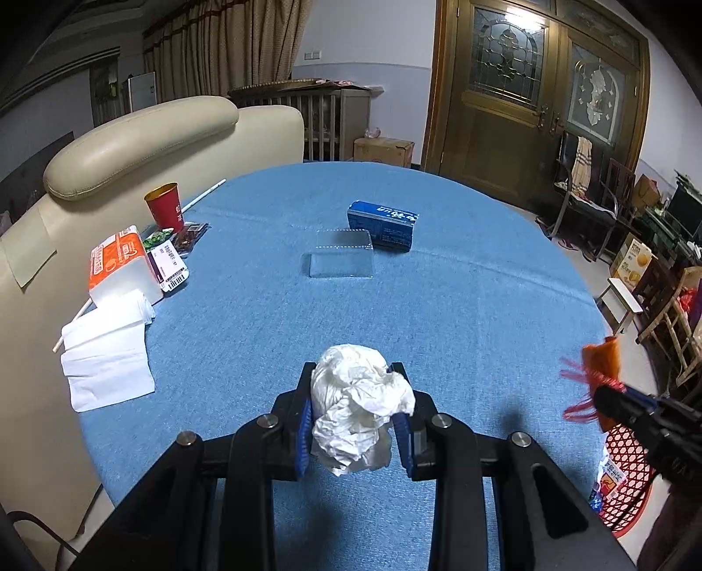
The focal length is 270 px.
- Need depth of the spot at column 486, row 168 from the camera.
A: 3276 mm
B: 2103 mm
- B
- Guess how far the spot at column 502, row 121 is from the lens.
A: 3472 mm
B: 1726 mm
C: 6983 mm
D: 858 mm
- B
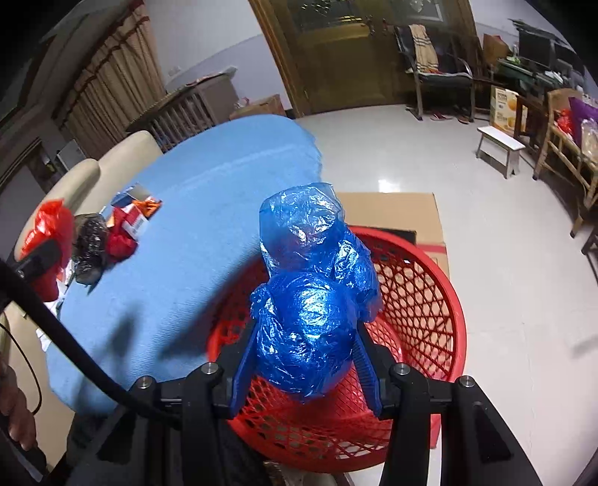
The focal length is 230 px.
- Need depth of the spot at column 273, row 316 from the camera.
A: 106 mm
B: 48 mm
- A
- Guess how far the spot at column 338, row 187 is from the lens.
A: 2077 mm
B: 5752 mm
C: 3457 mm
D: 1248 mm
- D
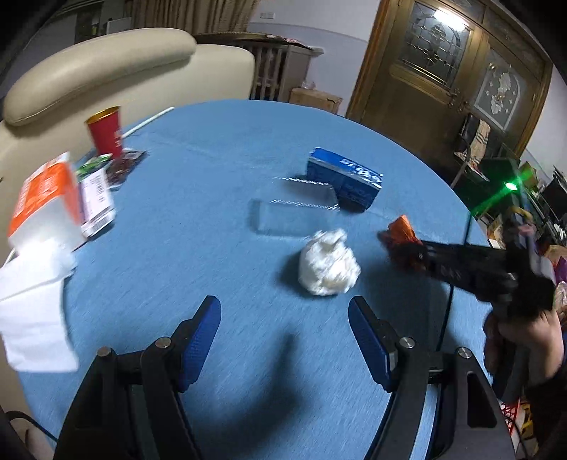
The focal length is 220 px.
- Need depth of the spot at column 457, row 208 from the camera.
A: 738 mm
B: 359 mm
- B
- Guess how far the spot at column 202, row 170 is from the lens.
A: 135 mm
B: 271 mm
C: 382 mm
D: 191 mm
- B
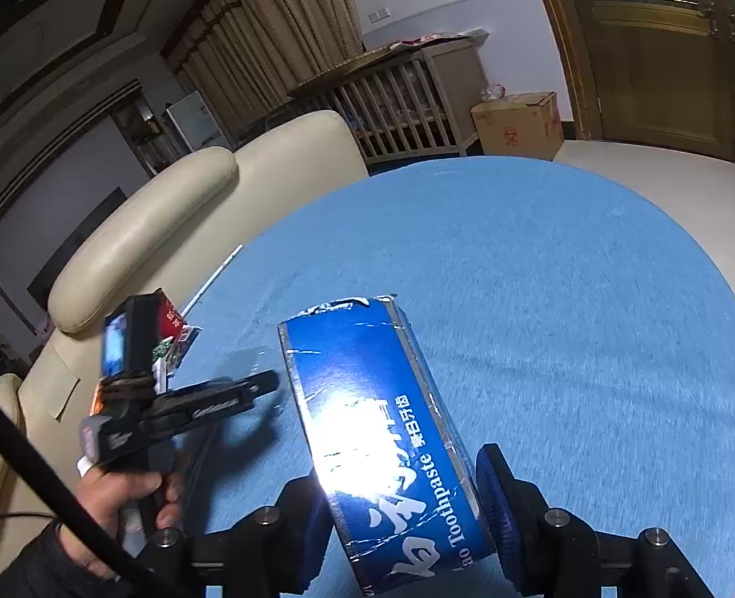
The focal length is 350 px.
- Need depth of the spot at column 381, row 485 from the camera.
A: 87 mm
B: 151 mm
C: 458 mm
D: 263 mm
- A
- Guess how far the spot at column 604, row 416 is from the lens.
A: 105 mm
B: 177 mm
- B
